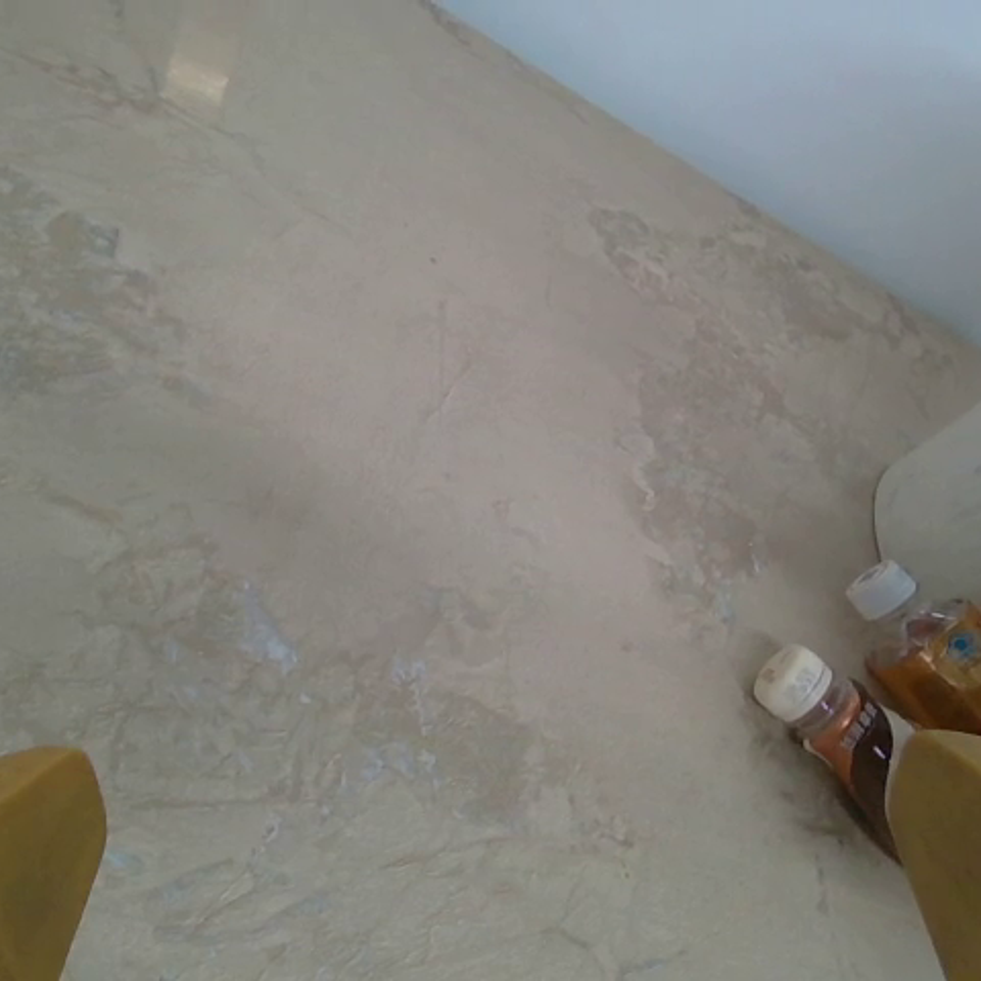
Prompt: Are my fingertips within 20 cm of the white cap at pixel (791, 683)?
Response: No.

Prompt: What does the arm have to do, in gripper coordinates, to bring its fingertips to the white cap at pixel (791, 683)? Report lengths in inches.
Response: 5.2 in right, 6.2 in down, 8.0 in forward.

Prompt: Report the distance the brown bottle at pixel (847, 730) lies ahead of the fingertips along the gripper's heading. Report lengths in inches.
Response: Around 7.5 in.

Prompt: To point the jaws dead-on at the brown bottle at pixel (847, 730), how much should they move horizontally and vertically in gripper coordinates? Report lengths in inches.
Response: 6.1 in right, 6.7 in down.

